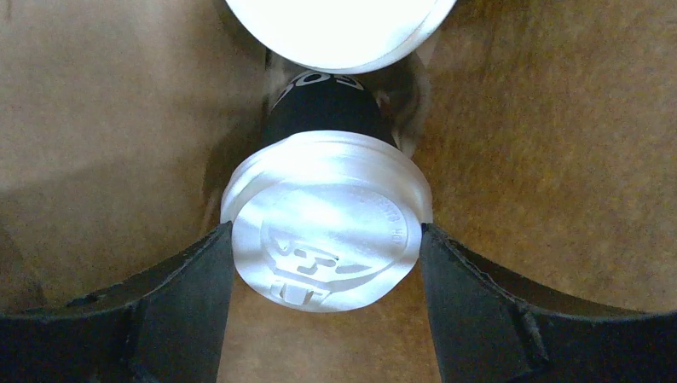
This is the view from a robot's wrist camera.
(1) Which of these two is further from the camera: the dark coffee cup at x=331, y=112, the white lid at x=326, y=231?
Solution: The dark coffee cup.
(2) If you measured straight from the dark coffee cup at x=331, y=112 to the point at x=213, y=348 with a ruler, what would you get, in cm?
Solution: Around 10.5 cm.
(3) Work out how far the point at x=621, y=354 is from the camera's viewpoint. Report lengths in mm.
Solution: Around 50 mm.
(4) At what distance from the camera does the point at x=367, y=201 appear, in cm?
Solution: Around 13.4 cm.
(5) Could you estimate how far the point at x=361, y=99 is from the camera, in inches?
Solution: Around 7.5 in.
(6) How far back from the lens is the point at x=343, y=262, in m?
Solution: Around 0.152 m.
